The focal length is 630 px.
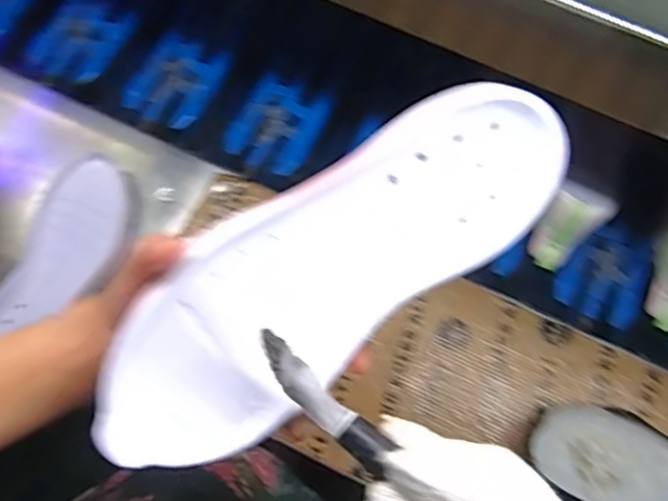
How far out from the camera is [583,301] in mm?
690

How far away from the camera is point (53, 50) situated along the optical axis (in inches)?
31.16

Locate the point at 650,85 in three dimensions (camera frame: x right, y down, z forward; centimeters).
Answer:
(34.2, -17.9, 66.6)

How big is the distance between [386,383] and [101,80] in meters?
0.500

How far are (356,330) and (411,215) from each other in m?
0.066

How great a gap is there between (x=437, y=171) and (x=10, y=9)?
0.705 m

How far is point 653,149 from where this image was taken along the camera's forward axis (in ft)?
2.158

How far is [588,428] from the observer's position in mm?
588

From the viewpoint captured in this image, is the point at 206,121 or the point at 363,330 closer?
the point at 363,330

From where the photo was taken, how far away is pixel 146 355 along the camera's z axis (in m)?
0.315

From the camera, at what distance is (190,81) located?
2.521 ft

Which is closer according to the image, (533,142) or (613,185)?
(533,142)

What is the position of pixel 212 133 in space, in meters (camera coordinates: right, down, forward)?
(-0.143, -0.137, 0.755)

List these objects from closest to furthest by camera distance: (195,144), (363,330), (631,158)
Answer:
1. (363,330)
2. (631,158)
3. (195,144)

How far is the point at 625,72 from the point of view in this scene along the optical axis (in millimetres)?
678

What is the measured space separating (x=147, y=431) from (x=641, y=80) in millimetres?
620

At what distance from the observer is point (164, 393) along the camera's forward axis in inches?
12.49

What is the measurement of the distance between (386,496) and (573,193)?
17.84 inches

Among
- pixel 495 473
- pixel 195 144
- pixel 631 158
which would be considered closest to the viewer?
pixel 495 473

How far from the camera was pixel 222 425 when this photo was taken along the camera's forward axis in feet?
1.056

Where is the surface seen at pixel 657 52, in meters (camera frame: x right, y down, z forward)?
(0.343, -0.209, 0.651)

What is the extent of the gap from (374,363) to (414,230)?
348 mm

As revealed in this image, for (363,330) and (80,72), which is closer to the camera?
(363,330)
